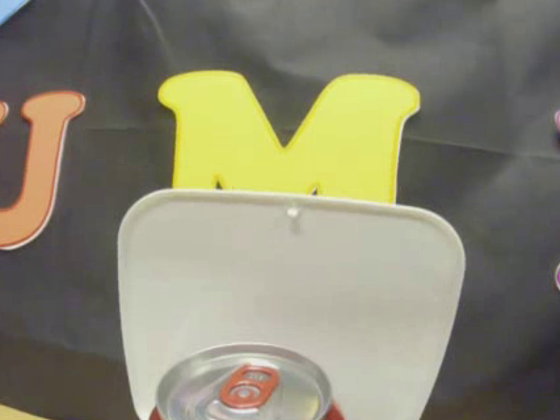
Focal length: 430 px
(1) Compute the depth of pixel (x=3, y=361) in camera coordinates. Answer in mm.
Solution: It's about 579 mm away.
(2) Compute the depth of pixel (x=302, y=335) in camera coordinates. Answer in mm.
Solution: It's about 228 mm away.
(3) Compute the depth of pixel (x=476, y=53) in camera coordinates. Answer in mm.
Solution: It's about 516 mm away.
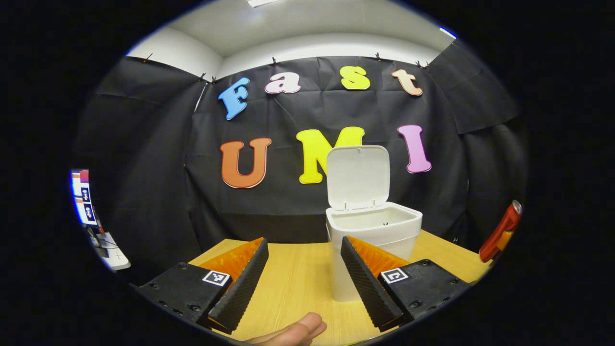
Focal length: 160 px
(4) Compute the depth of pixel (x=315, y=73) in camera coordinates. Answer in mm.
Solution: It's about 752 mm away.
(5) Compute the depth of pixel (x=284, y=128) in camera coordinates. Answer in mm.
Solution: It's about 737 mm away.
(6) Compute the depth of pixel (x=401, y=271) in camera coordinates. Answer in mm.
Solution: It's about 63 mm away.
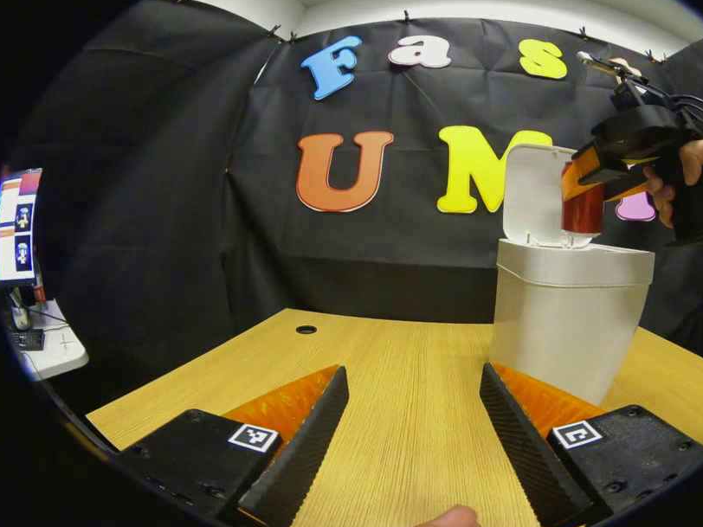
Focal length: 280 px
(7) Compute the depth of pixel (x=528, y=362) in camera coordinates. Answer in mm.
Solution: It's about 249 mm away.
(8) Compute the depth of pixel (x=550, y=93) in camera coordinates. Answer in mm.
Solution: It's about 564 mm away.
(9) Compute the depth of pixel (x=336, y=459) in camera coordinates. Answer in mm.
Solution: It's about 239 mm away.
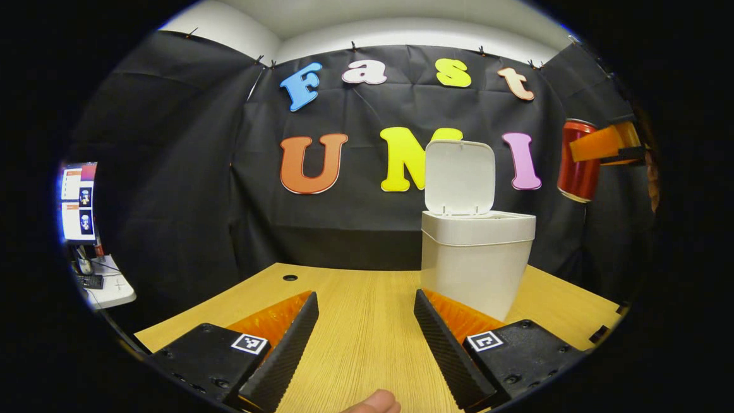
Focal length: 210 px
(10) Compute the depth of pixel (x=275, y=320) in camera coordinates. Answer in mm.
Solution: It's about 92 mm away.
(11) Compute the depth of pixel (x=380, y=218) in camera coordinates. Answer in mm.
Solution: It's about 725 mm away.
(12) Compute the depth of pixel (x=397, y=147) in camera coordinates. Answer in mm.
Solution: It's about 744 mm away.
